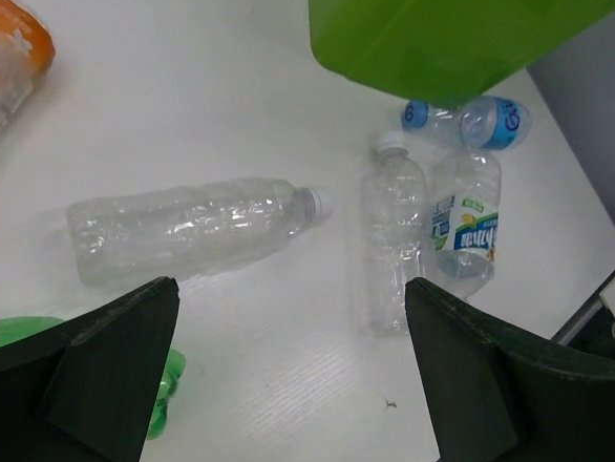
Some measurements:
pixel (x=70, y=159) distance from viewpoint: 0.326 m
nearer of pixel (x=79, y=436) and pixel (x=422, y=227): Pixel (x=79, y=436)
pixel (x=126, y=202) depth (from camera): 0.336 m
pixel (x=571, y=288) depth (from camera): 0.566 m
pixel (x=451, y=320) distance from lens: 0.100 m
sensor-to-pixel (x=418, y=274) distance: 0.431 m
